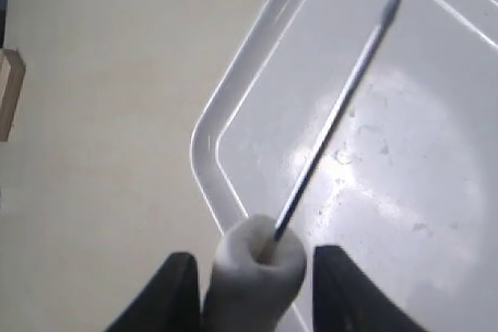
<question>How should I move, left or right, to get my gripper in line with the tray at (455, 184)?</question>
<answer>right</answer>
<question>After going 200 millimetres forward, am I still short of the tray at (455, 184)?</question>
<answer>nope</answer>
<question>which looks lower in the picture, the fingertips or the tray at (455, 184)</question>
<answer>the fingertips</answer>
